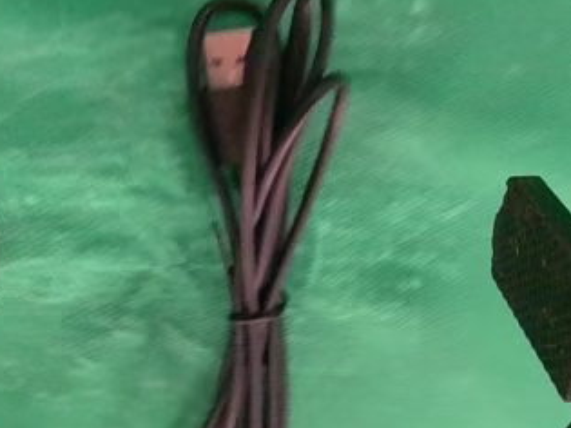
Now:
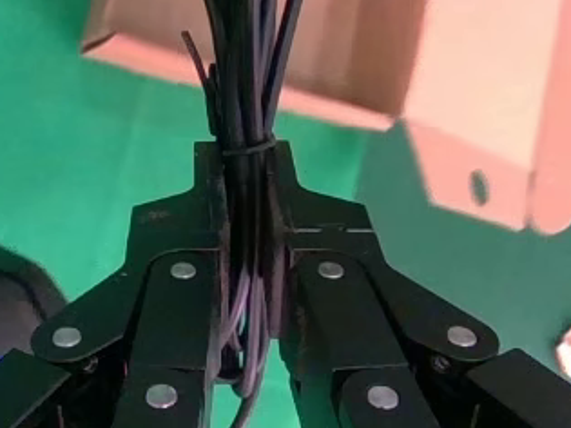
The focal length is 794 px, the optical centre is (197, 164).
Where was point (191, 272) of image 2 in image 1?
on the gripper
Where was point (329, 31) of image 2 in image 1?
out of view
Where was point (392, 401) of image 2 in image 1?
on the gripper
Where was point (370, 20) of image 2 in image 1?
out of view
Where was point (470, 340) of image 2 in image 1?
on the gripper
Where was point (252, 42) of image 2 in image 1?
moved
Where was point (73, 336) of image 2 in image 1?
on the gripper
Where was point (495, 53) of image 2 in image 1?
out of view
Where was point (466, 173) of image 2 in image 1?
out of view
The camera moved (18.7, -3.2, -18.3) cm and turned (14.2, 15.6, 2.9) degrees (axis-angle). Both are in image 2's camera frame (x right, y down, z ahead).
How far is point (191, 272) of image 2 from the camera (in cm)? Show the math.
Same point in image 1: it moves with the camera, so can't triangulate
Estimated depth ≈ 11.3 cm
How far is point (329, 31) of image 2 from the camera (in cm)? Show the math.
Same point in image 1: out of view, so can't triangulate
Estimated depth ≈ 47.1 cm
